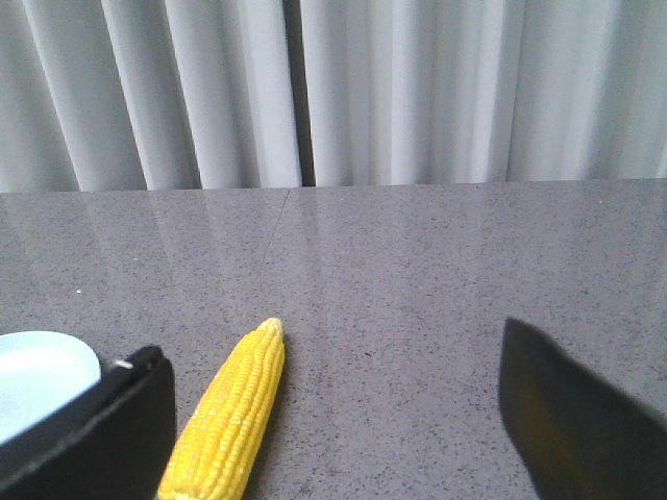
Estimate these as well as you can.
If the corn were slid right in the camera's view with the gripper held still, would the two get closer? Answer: yes
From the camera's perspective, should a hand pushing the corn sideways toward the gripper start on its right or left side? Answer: left
